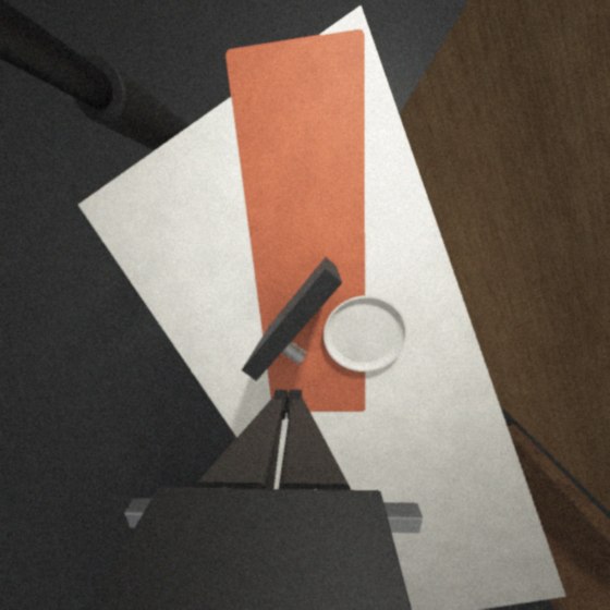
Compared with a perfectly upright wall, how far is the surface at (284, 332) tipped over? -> About 90°.
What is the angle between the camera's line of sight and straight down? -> About 17°.
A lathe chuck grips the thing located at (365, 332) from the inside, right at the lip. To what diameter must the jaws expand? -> About 15 cm.
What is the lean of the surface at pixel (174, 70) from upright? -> About 90°.
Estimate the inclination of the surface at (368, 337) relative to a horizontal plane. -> About 0°.
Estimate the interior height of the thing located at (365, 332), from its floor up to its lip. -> About 1 cm.
